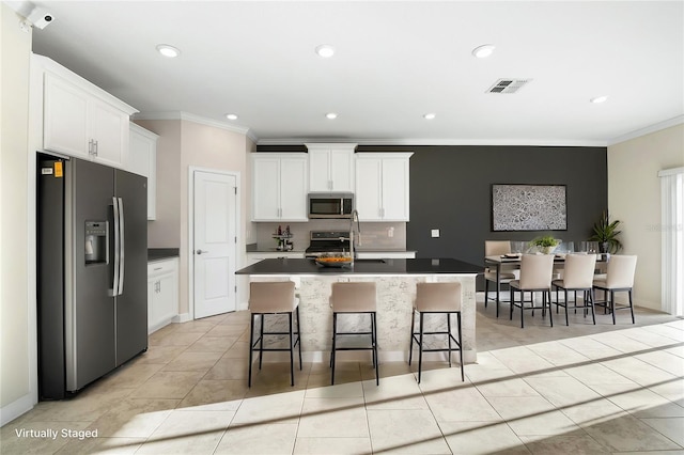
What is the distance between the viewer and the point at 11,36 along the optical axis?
2.31 m

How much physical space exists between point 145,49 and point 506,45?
119 inches

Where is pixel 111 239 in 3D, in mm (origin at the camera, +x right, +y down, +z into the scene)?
(-1876, 100, 2844)

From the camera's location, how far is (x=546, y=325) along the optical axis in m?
4.53

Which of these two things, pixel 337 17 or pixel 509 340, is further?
pixel 509 340

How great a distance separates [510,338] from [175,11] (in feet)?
14.5

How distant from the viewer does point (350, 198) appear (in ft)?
18.5

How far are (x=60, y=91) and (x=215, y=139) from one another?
2354mm

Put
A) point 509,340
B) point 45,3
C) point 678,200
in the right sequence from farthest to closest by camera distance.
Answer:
point 678,200
point 509,340
point 45,3

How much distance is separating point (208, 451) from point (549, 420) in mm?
2158

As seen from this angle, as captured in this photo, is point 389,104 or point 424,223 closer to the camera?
point 389,104

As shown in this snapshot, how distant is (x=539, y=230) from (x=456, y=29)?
178 inches

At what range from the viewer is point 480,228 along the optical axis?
239 inches

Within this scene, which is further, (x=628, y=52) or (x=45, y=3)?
(x=628, y=52)

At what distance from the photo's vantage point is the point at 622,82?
3.65 meters

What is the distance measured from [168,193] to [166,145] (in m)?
0.64

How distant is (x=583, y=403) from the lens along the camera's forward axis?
253cm

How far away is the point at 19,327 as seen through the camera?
2.32 m

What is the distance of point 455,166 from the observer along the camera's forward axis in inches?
239

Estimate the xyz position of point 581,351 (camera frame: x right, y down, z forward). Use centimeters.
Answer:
(245, 127, 356)

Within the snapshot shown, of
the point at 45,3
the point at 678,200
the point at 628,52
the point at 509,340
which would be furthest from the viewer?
the point at 678,200

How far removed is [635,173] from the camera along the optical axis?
18.2 ft

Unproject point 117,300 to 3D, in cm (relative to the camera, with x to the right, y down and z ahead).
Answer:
(-188, 61, 292)
